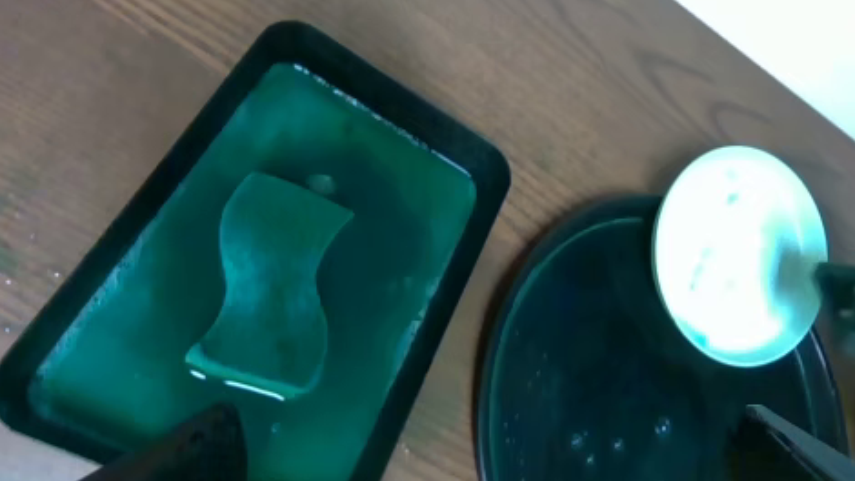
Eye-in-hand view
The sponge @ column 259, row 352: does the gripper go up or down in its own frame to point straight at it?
Move down.
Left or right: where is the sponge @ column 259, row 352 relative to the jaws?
That's left.
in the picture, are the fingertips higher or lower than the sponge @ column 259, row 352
The fingertips are lower in the picture.
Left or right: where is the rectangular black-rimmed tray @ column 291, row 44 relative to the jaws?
That's left.
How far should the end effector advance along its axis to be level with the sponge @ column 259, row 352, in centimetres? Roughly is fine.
About 20 cm.
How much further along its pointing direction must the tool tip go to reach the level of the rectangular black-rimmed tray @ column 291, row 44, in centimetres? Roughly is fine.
33 cm or so.
